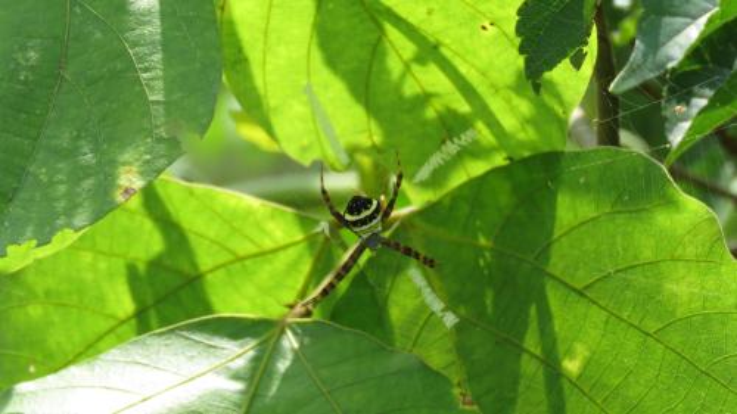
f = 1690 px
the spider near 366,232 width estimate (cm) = 3.5
